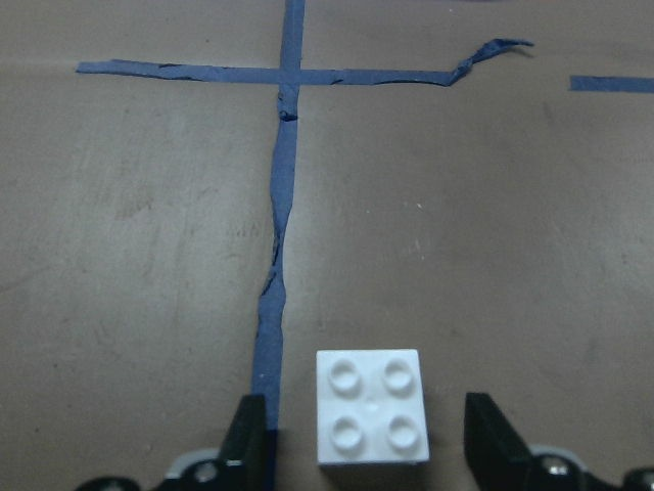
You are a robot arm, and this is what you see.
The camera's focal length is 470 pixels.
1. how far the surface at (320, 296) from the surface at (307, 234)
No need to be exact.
3 cm
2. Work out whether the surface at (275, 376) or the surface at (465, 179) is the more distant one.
the surface at (465, 179)
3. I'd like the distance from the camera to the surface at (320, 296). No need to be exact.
18 cm
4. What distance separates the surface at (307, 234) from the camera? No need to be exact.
19 cm
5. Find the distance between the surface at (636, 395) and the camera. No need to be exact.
16 cm
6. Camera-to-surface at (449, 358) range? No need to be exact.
17 cm
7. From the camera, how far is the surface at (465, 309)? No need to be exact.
18 cm
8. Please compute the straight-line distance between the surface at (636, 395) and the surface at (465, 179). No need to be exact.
10 cm
